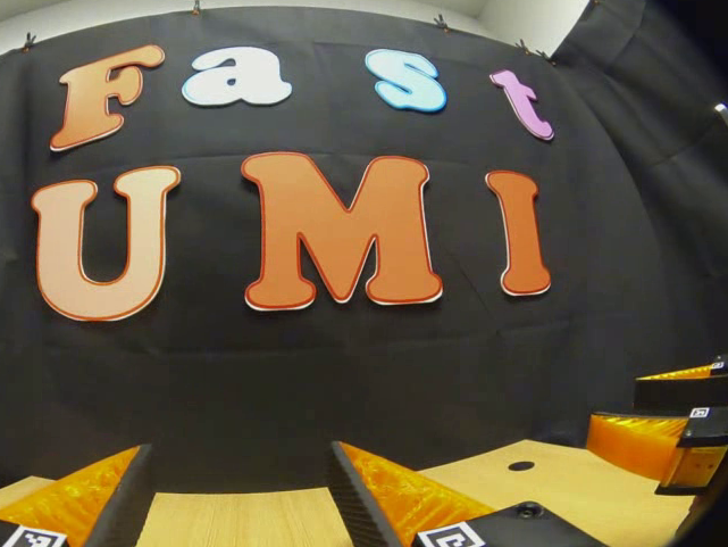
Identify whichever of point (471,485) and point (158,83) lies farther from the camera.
point (158,83)
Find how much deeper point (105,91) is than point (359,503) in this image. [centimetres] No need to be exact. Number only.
43
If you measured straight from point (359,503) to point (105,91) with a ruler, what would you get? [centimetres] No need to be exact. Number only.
86
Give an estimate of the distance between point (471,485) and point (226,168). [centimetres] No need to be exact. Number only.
70
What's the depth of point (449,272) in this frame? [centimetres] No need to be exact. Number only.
63
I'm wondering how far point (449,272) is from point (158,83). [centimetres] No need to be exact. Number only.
71
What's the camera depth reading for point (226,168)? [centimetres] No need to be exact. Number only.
55
